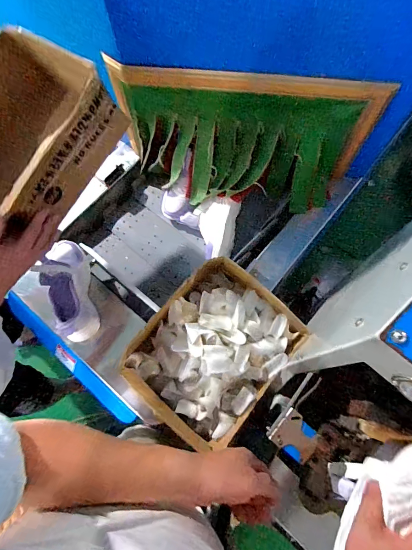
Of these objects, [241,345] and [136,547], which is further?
[241,345]

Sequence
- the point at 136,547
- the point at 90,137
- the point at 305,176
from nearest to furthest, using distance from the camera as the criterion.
the point at 136,547 → the point at 90,137 → the point at 305,176

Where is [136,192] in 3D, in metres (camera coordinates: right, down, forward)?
(-0.199, -0.237, 0.919)

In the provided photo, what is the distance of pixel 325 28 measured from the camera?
0.88 metres

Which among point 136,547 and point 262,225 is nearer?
point 136,547

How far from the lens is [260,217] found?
0.82 meters

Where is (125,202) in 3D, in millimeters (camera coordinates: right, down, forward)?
(-231, -206, 915)

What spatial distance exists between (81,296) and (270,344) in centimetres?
42.1

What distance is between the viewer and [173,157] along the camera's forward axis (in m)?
0.82

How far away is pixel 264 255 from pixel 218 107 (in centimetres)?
36.0

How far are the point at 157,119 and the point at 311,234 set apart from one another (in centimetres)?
47.8

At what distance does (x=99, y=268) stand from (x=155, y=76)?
478 mm

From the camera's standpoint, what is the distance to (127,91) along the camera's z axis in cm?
73.2

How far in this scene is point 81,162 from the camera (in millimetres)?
536

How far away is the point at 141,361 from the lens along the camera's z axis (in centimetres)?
66.0

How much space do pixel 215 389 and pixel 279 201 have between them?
48.0cm

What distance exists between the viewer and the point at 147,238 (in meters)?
0.89

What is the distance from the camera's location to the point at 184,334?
0.65m

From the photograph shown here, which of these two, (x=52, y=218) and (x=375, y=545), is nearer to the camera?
(x=375, y=545)

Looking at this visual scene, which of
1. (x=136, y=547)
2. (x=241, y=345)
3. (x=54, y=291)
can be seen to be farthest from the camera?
(x=54, y=291)

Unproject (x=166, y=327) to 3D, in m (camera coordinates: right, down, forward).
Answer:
(-0.082, 0.108, 0.667)

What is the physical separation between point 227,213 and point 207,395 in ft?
1.40

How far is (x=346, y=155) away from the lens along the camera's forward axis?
76.8 cm
